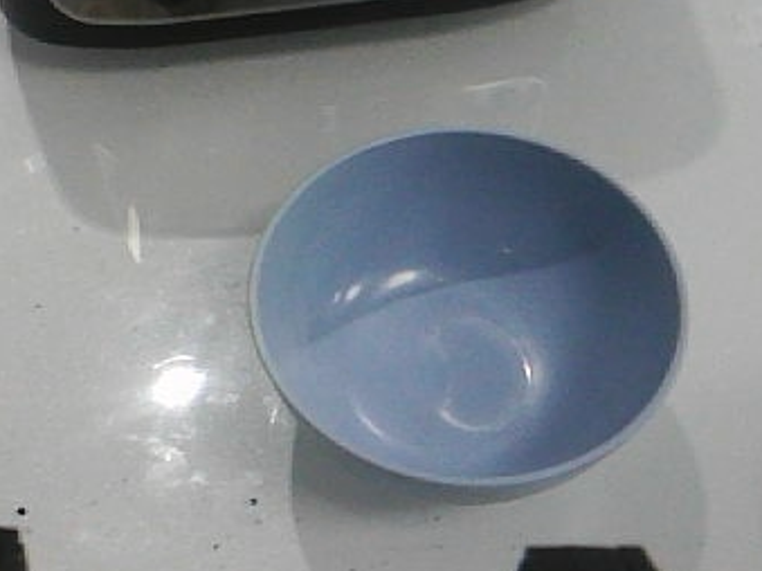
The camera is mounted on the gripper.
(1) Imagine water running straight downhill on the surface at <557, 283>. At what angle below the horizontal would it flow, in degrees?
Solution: around 51°
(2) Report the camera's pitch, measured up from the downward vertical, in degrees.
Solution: around 35°
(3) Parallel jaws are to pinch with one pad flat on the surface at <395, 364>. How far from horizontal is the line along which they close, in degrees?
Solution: around 86°
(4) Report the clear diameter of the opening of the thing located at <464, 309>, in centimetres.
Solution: around 12.8 cm
